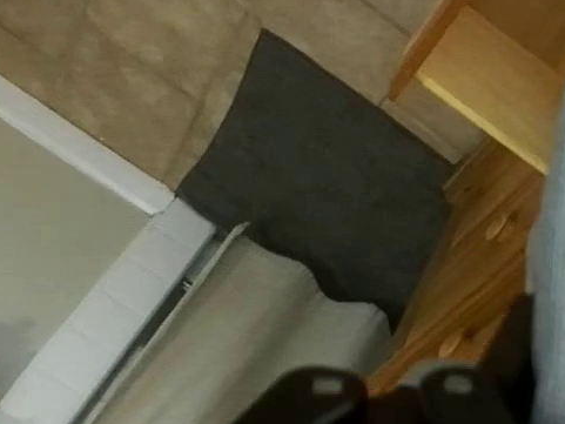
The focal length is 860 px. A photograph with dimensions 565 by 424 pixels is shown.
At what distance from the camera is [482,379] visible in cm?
12.7

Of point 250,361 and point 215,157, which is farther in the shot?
point 215,157

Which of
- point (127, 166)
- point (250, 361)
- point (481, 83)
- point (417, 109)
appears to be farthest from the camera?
point (127, 166)

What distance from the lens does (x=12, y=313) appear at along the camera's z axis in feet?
6.095

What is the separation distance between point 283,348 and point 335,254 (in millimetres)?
272

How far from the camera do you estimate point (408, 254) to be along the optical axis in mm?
1920

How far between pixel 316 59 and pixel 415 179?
0.317m

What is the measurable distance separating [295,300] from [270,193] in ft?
0.826

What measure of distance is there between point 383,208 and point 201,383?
0.530 m

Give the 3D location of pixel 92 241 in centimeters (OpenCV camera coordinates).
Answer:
(-42.3, 6.8, 202.1)

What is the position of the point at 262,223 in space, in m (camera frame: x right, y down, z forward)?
(-0.044, 0.029, 2.078)

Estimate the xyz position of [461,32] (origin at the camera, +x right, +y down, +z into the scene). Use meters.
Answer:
(0.155, -0.156, 0.739)

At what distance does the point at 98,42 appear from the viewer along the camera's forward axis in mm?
1968

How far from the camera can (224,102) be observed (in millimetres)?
1902

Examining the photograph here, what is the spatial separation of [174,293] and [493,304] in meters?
1.133

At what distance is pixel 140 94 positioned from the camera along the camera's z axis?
200.4cm

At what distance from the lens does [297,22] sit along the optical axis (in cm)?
168.3

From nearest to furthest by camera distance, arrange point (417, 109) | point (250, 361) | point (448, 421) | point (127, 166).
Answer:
point (448, 421) < point (417, 109) < point (250, 361) < point (127, 166)

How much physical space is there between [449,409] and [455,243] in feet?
4.306

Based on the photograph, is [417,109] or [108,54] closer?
[417,109]

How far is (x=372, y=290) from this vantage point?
6.722 feet

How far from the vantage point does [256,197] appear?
2033mm
